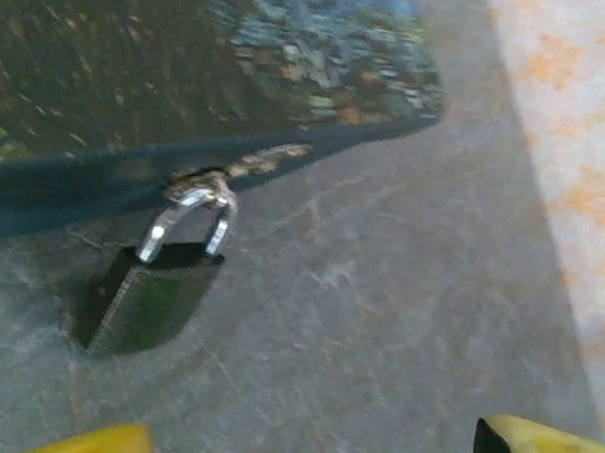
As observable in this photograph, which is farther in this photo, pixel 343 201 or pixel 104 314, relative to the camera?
pixel 343 201

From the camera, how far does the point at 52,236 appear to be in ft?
0.510

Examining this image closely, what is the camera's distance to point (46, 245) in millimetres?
153

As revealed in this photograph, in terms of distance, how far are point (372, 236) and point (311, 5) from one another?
16.1 centimetres

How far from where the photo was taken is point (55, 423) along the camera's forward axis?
0.143 m

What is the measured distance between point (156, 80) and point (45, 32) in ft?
0.060

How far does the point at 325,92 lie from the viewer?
13.3 centimetres

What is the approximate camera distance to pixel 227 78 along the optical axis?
0.107 meters

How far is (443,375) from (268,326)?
0.431ft

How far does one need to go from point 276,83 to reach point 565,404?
419 mm

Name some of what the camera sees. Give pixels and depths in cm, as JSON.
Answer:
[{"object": "blue box", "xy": [55, 11], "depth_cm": 8.1}, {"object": "counter", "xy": [362, 361], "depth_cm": 25.1}]

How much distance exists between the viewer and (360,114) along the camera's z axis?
144mm

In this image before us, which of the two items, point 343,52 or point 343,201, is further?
point 343,201

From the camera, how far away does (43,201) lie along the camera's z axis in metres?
0.102

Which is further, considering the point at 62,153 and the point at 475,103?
the point at 475,103

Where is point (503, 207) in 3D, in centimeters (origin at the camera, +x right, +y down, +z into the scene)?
(15.1, -1.4, 45.1)

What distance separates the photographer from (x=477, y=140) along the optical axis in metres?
0.445

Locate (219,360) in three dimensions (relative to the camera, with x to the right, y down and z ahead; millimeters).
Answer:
(-26, 42, 189)
